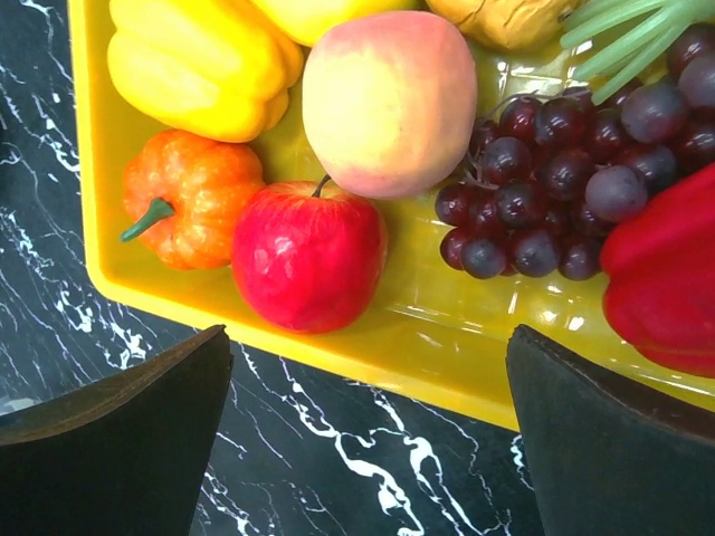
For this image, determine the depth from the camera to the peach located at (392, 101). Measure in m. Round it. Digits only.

0.17

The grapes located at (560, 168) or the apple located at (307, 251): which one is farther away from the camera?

apple

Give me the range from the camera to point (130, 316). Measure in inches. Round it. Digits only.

15

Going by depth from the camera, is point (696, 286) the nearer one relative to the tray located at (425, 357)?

yes

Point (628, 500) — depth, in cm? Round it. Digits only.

8

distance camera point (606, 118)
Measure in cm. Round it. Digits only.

18

